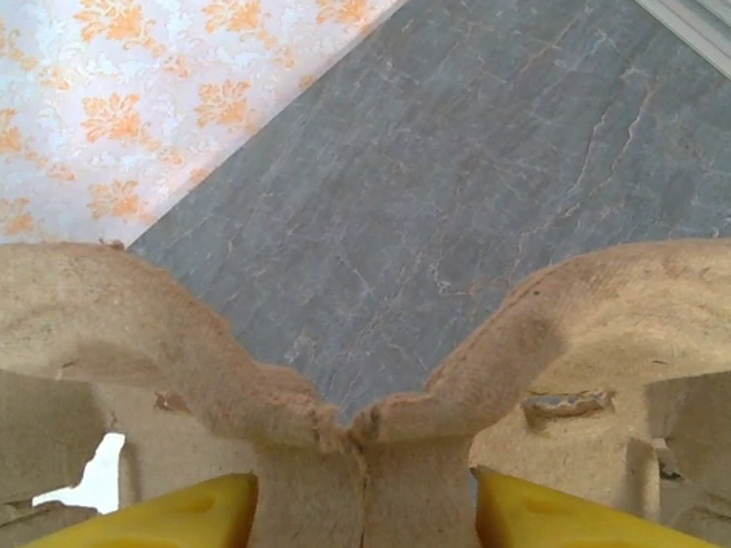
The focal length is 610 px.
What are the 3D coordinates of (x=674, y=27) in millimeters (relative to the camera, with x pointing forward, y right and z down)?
(406, 210, -168)

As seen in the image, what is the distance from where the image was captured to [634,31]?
417 millimetres

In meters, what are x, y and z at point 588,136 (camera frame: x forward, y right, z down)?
(0.409, 0.152, -0.094)

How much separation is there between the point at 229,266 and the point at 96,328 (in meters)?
0.460

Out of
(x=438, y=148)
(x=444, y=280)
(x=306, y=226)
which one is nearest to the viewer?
(x=444, y=280)

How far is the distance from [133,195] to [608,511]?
0.582 metres

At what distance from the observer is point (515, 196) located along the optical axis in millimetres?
420

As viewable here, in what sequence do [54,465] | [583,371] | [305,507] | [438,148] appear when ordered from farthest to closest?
[438,148], [54,465], [583,371], [305,507]

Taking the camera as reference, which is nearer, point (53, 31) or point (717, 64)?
point (717, 64)

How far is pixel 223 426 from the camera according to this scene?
71 millimetres

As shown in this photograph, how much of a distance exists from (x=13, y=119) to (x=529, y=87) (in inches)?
15.91

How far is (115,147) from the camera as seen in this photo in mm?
539

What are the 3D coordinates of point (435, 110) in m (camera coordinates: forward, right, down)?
(0.477, 0.055, -0.129)

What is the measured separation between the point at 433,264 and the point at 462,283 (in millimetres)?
28

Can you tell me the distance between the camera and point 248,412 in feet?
0.230

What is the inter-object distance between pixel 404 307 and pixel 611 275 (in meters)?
0.361

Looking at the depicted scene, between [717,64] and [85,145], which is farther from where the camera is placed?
[85,145]

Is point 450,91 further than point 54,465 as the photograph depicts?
Yes

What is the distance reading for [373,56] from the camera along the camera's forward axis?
528 millimetres

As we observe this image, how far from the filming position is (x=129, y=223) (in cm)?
61.0

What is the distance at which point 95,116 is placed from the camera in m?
0.509

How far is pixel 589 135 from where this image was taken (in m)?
0.409

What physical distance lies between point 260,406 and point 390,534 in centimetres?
2.1
